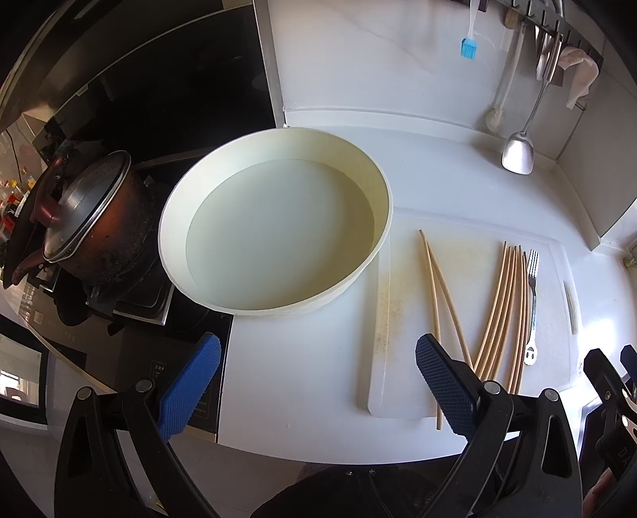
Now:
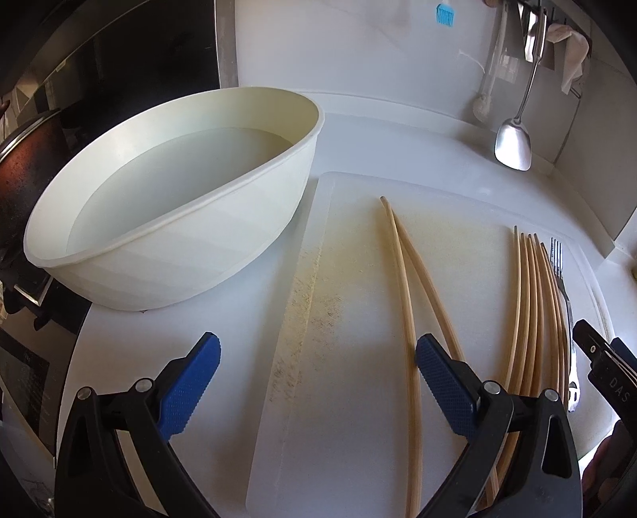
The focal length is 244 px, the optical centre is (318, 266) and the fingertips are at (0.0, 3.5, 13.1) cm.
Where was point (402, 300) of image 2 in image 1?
[433, 305]
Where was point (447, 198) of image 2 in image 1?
[461, 223]
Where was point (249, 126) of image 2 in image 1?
[312, 159]
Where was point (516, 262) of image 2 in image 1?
[500, 270]
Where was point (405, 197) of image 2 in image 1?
[434, 227]
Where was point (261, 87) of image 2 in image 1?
[320, 132]
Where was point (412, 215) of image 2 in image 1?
[438, 242]
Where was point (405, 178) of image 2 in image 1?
[433, 206]
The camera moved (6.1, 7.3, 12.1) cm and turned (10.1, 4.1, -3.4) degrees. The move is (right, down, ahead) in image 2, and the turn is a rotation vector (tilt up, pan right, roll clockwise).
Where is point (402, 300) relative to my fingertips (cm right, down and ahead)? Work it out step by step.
Match in image 1: (433, 305)
Lens distortion: too large to triangulate
Depth by eye ≈ 13.9 cm
Right of the camera ≈ 5.0 cm
Down from the camera ≈ 2.0 cm
From the fingertips = (right, down, depth) − fingertips = (5.0, 2.0, 13.9) − (0.0, 3.5, 13.1) = (5.0, -1.5, 0.8) cm
If I closed now, would that point be between the fingertips? no
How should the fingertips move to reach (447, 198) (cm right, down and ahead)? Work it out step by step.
Match in image 1: (461, 223)
Lens distortion: large, but it mostly cancels out here
Corrected for the turn = (461, 223) rotated by (-10.1, -4.1, 3.4) degrees = (438, 275)
Shift in y = 275 − 198 = 77 px
Pixels from centre = 275 − 266 = 9 px
Depth = (focal length × move down − pixels from centre × move ahead) ÷ shift = (244 × 7.3 − 9 × 12.1) ÷ 77 = (1781.2 − 108.9) ÷ 77 = 1672.3 ÷ 77 = 21.7 cm
Right of the camera ≈ 13.1 cm
Down from the camera ≈ -6.9 cm
From the fingertips = (right, down, depth) − fingertips = (13.1, -6.9, 21.7) − (0.0, 3.5, 13.1) = (13.1, -10.4, 8.6) cm
If I closed now, would that point be between the fingertips? no
